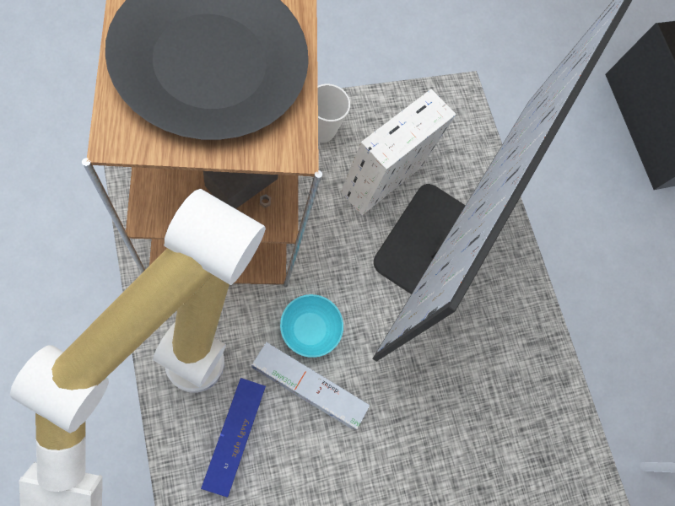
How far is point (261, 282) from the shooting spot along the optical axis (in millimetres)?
1082

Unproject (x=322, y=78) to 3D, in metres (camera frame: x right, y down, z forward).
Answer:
(-0.054, -0.637, 2.195)

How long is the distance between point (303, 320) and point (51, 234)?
3.801 feet

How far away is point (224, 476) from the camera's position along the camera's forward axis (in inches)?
37.10

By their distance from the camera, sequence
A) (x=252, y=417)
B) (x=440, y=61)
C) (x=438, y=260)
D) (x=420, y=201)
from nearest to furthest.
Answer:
(x=438, y=260) < (x=252, y=417) < (x=420, y=201) < (x=440, y=61)

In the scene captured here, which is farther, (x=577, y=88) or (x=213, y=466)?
(x=213, y=466)

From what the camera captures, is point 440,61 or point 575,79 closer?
point 575,79

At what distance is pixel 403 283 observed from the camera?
112.1 centimetres

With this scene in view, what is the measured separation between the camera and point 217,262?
615mm

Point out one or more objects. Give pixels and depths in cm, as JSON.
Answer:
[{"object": "box", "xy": [310, 386], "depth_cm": 100.8}, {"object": "monitor", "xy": [485, 202], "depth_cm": 80.9}, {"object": "cup", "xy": [331, 110], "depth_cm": 118.2}, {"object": "bowl", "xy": [311, 325], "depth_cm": 107.4}]

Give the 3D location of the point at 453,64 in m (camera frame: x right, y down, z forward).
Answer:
(0.446, -0.725, 2.308)

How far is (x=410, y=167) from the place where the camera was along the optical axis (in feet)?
3.672

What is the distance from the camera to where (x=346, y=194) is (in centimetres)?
115.5

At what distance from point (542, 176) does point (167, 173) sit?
168.2cm

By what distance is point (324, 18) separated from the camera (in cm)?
228.0

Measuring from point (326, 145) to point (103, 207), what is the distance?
3.359 ft

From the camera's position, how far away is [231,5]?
69.6 centimetres

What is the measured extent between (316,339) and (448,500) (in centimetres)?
35.3
